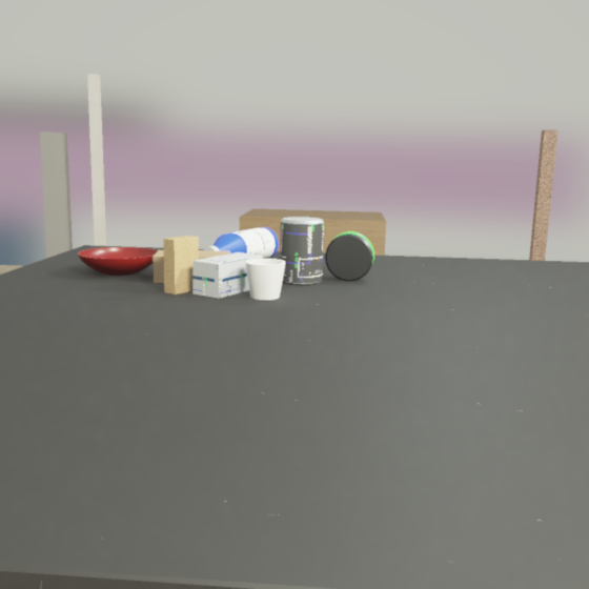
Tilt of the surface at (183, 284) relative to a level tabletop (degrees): 90
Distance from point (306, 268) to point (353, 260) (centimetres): 10
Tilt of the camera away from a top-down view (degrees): 78
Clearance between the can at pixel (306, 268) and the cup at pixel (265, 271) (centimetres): 7
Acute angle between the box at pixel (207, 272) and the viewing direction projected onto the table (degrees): 33
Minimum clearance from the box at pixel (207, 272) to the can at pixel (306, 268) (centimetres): 5
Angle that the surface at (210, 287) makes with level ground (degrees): 90
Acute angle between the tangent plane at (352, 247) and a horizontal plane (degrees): 90
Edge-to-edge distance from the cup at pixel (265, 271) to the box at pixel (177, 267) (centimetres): 9
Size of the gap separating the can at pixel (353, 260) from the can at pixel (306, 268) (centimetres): 1
